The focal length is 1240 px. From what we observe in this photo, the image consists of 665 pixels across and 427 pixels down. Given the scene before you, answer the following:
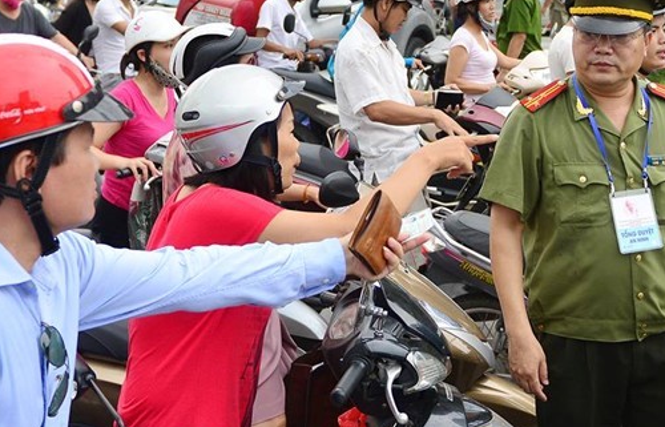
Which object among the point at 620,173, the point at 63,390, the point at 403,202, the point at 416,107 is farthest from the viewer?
the point at 416,107

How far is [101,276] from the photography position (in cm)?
245

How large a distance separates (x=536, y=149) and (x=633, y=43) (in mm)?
417

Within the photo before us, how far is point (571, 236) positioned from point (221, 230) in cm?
117

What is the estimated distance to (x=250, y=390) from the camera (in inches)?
119

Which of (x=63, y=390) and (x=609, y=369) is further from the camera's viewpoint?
(x=609, y=369)

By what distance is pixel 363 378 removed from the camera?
2803mm

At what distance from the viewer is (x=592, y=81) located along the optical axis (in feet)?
12.0

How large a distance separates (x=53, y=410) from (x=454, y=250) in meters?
3.47

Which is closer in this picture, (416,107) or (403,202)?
(403,202)

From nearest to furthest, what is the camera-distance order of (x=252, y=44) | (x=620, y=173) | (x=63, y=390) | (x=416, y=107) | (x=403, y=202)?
(x=63, y=390), (x=403, y=202), (x=620, y=173), (x=252, y=44), (x=416, y=107)

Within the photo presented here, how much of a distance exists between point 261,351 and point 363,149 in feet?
11.3

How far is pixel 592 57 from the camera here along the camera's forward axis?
3.64 m

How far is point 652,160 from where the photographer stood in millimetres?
3641

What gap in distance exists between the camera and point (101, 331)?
4.35m

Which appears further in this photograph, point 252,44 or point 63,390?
point 252,44

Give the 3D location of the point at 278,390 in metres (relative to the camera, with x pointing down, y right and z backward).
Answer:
(0.48, -0.15, -3.40)

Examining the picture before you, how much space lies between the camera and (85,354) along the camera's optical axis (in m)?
4.46

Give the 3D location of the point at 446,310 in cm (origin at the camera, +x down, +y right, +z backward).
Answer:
(36, 42, -457)

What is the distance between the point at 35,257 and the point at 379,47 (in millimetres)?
4403

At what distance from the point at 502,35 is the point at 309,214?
8.22 metres

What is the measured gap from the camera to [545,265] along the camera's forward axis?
3734 mm

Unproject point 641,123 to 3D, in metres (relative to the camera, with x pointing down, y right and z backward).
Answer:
(-0.27, 0.91, -3.66)
